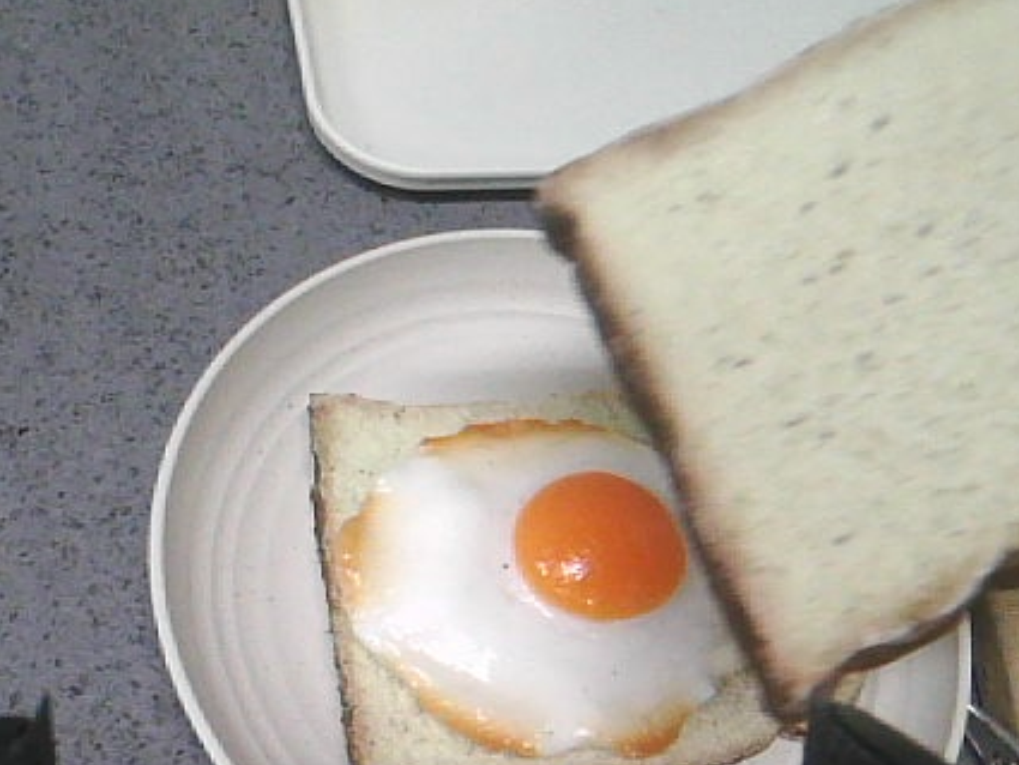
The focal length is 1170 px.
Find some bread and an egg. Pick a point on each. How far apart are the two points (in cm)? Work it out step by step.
Bread: at (885, 279), depth ≈ 17.1 cm
Egg: at (519, 576), depth ≈ 27.8 cm
Difference in the image plane ≈ 6.6 cm
Depth difference = 27.8 - 17.1 = 10.7 cm
Total distance = √(difference in the image plane² + depth difference²) = √(6.6² + 10.7²) = 12.6 cm
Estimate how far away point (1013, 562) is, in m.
0.161
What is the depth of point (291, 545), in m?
0.299
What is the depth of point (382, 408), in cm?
30.5
